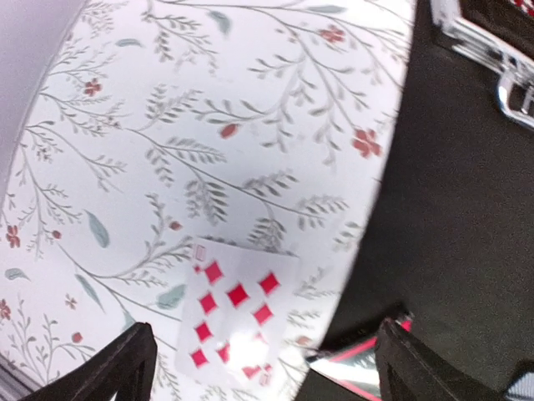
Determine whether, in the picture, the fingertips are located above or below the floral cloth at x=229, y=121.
In the picture, the fingertips are below the floral cloth at x=229, y=121.
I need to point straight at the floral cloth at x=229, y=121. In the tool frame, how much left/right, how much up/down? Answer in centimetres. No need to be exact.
You'd move 2 centimetres left and 6 centimetres up.
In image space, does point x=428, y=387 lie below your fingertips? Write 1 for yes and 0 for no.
1.
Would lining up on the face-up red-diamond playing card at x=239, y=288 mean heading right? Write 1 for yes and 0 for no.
0
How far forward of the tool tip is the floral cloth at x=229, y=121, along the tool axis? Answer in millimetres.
97 millimetres.
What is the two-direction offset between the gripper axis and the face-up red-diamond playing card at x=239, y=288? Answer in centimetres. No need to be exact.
1 centimetre left; 2 centimetres down.
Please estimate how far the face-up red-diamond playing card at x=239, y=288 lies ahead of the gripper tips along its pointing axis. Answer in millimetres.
51 millimetres.
